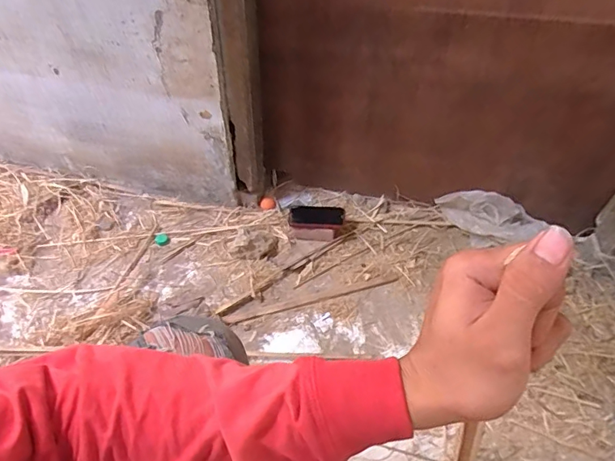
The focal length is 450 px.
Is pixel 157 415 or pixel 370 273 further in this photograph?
pixel 370 273

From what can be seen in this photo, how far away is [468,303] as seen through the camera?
0.251 metres

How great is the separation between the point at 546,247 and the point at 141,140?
1.030 m

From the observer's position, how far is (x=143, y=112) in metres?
1.008

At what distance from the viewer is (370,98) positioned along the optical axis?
102.6cm

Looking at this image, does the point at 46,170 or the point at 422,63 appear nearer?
the point at 422,63

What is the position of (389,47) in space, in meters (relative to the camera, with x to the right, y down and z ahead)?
(0.161, -0.368, 0.925)

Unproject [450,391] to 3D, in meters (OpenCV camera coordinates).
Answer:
(0.076, 0.086, 0.251)

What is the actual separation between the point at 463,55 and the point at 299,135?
1.325 ft

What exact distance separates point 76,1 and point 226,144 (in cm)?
40.4

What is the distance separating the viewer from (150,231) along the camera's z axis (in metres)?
1.120

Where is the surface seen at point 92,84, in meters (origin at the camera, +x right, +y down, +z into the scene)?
(-0.486, -0.331, 0.981)

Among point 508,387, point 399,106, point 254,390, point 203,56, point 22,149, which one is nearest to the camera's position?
point 508,387

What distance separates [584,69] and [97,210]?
3.695ft

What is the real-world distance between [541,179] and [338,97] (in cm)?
48.6

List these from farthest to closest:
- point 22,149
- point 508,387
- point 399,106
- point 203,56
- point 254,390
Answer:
point 22,149 > point 399,106 > point 203,56 > point 254,390 > point 508,387

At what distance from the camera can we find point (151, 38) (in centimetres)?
87.1

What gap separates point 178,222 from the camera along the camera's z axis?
115.5 cm

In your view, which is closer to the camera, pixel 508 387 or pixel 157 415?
pixel 508 387

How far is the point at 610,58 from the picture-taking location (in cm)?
85.6

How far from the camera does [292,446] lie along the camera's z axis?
28.0cm

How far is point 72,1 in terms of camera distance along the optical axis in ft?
2.762

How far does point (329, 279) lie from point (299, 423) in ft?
2.565
